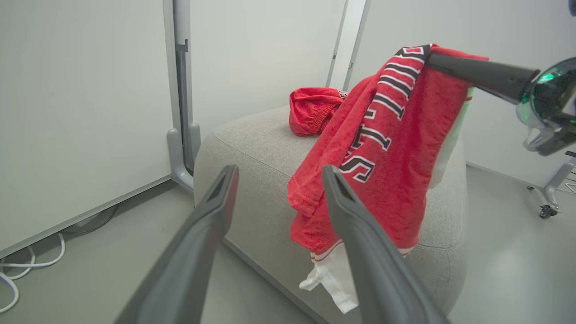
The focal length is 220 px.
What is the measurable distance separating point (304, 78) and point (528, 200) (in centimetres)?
135.0

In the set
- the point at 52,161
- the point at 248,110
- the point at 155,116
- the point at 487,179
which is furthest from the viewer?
the point at 487,179

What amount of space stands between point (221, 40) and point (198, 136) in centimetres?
33.1

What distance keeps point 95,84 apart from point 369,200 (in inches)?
24.10

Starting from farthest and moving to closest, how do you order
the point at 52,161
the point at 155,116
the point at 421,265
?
the point at 155,116, the point at 52,161, the point at 421,265

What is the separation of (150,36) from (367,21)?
3.766ft

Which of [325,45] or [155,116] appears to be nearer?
[155,116]

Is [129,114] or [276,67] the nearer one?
[129,114]

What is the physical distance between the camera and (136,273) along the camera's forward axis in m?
0.52

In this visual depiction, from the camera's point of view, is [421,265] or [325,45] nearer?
[421,265]

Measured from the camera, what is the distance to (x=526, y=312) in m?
0.57

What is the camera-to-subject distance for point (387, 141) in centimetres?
19.8

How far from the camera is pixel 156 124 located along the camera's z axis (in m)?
0.64

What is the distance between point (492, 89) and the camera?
0.525 ft

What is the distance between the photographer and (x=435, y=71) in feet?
0.62

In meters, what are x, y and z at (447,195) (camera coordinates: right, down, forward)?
(0.271, 0.057, 0.370)

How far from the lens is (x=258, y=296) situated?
1.730ft

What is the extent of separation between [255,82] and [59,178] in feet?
2.26

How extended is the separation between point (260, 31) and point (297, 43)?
0.27 metres

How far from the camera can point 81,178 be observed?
1.715 feet

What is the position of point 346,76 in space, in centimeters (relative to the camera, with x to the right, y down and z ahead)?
(37.6, -54.3, 138.6)

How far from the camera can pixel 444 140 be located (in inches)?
7.80

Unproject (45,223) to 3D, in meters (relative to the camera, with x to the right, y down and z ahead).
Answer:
(-0.570, 0.145, 0.490)
